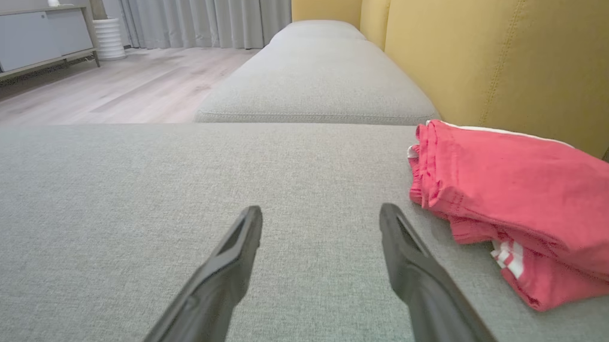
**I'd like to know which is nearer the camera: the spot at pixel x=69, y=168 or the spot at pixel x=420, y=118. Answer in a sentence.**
Of the spot at pixel x=69, y=168 and the spot at pixel x=420, y=118, the camera is closer to the spot at pixel x=69, y=168.

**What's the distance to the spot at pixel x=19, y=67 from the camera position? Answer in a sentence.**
The range from the camera to the spot at pixel x=19, y=67 is 2032 millimetres.

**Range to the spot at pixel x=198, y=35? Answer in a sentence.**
Along the camera's viewing axis, the spot at pixel x=198, y=35 is 3647 millimetres out.

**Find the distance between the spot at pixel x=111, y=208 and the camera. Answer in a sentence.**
The depth of the spot at pixel x=111, y=208 is 256 millimetres.

